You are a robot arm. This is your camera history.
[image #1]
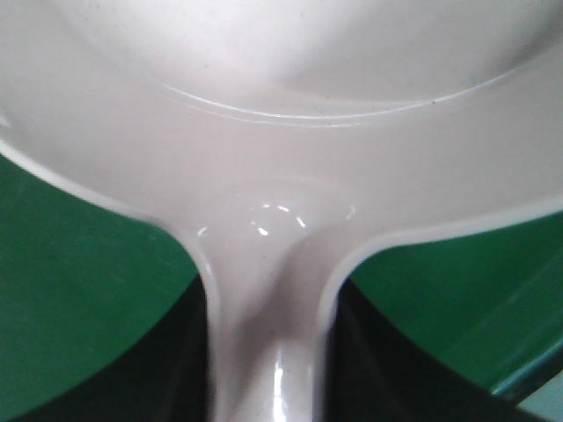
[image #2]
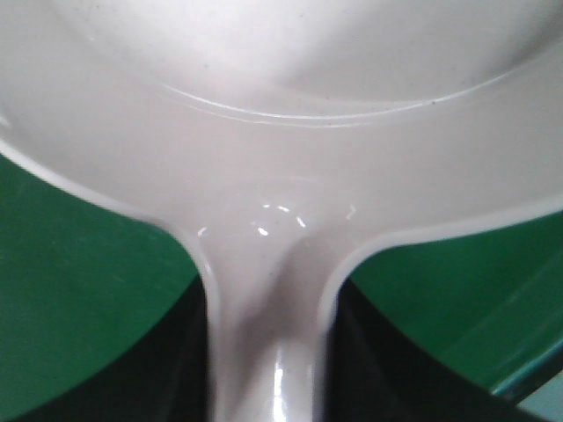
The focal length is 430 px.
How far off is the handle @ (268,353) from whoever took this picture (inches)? 3.9 inches
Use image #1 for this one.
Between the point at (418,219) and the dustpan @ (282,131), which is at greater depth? the dustpan @ (282,131)
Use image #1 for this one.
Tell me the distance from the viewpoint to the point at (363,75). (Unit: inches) 5.4 inches
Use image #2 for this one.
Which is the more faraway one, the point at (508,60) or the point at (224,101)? the point at (224,101)
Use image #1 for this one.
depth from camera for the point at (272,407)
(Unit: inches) 3.7 inches
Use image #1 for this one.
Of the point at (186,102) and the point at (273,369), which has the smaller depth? the point at (273,369)
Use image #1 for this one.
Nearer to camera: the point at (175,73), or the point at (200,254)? the point at (200,254)
